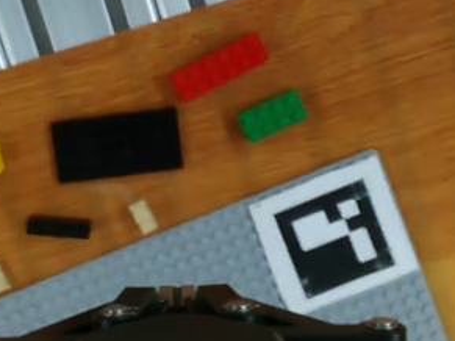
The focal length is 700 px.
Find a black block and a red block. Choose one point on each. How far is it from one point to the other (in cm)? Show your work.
Black block: pixel (119, 144), depth ≈ 35.5 cm
Red block: pixel (241, 57), depth ≈ 34.6 cm
Gap across the image ≈ 7.5 cm
Depth gap = 35.5 - 34.6 = 0.9 cm
Distance = √(gap across the image² + depth gap²) = √(7.5² + 0.9²) = 7.6 cm
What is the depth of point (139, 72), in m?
0.358
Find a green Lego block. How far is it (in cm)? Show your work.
Location: (279, 113)
Opposite edges: (244, 129), (301, 103)
Size in the image = √((301 - 244)² + (129 - 103)²) = 63 px
Actual size ≈ 3.1 cm
Distance from the camera = focal length × actual size / size in the image = 700 × 3.1 / 63 = 34.4 cm
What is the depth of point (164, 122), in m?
0.355
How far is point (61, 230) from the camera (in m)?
0.356
